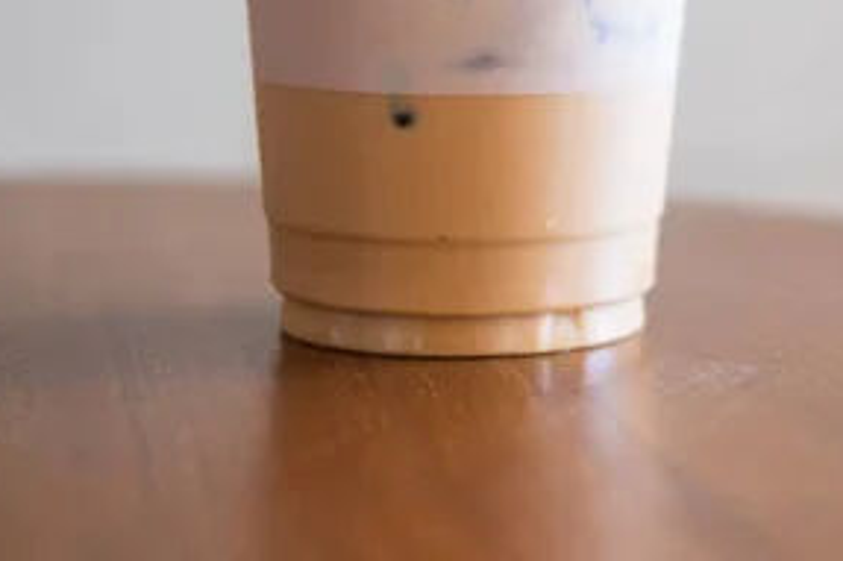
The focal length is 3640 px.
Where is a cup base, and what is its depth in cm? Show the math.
Pixel: (459, 330)
Opposite edges: (280, 330), (638, 330)
Size in the image = 638 − 280 = 358 px
Real size ≈ 6.2 cm
Depth = focal length × real size / size in the image = 3640 × 6.2 / 358 = 63.0 cm
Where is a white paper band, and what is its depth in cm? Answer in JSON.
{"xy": [462, 4], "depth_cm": 62.1}
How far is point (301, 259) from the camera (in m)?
0.635
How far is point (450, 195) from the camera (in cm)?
62.6
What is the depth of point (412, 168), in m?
0.626
